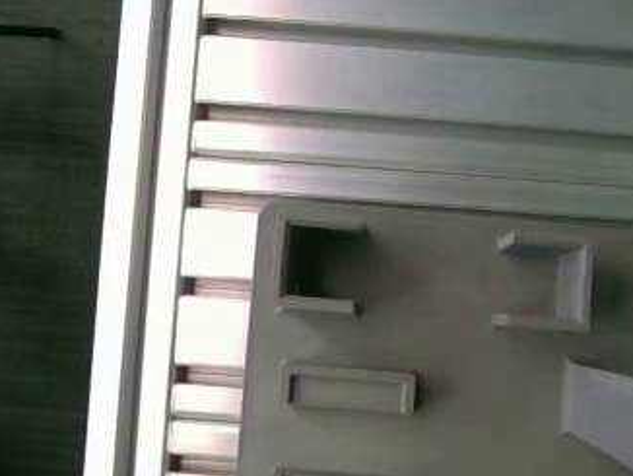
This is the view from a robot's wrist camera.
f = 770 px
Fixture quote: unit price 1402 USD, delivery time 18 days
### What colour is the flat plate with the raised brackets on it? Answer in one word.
Grey

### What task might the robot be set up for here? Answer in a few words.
Possibly placing parts into holders

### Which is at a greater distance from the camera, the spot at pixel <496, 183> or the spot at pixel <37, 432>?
Probably the spot at pixel <37, 432>.

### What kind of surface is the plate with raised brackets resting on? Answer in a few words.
A slotted metal surface

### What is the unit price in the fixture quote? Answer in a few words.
1402 USD

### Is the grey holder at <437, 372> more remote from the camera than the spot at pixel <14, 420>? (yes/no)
no

